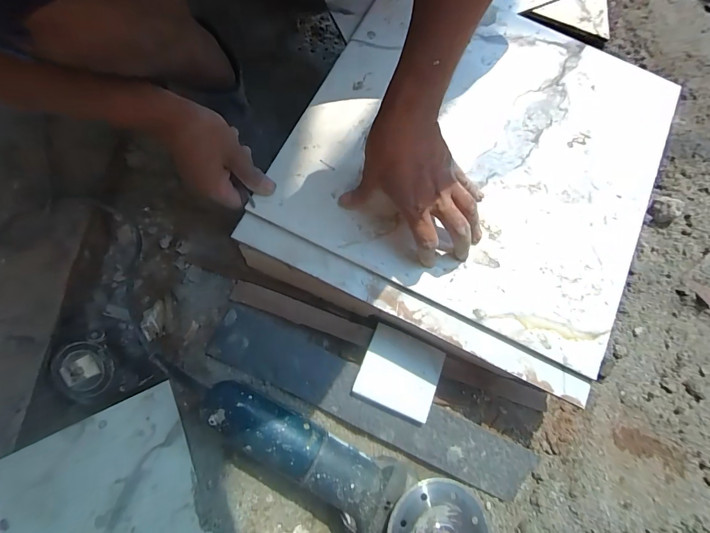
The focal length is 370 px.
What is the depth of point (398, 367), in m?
0.416
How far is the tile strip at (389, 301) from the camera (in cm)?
38.0
